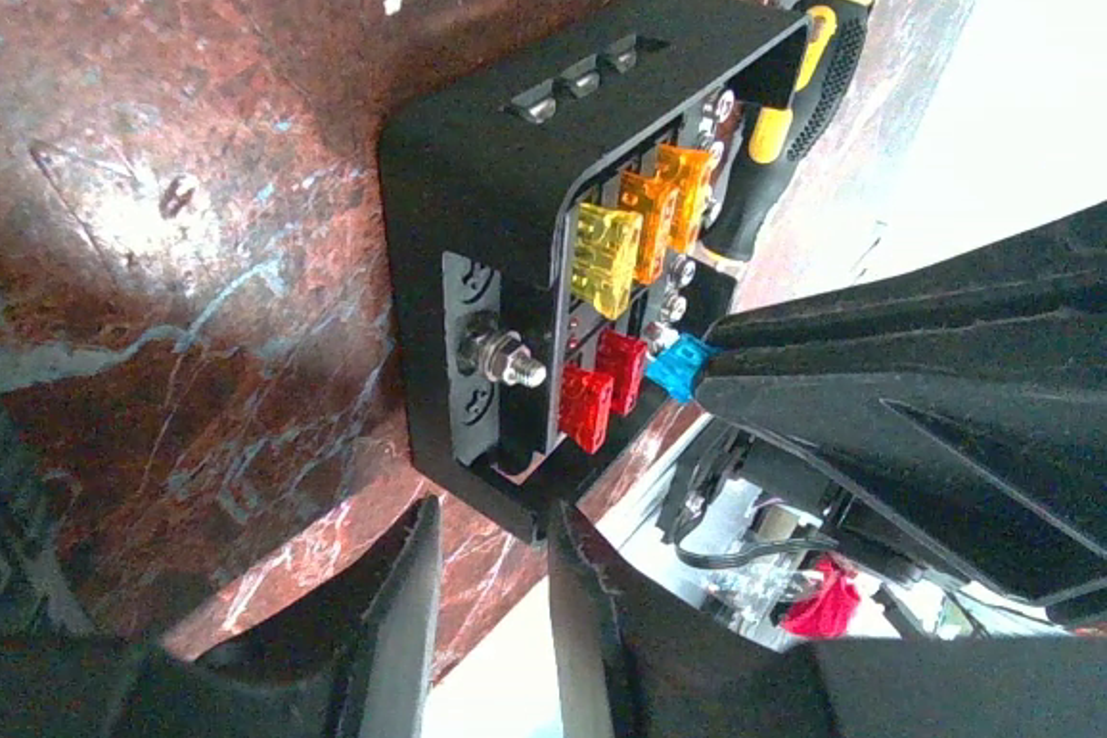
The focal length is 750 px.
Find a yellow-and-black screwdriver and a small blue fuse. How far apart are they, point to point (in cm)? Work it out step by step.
Yellow-and-black screwdriver: at (782, 137), depth ≈ 22.0 cm
Small blue fuse: at (675, 370), depth ≈ 15.9 cm
Gap in the image plane ≈ 8.6 cm
Depth gap = 22.0 - 15.9 = 6.1 cm
Distance = √(gap in the image plane² + depth gap²) = √(8.6² + 6.1²) = 10.5 cm
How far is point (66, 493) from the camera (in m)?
0.095
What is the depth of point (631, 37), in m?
0.128
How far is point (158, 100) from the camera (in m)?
0.081
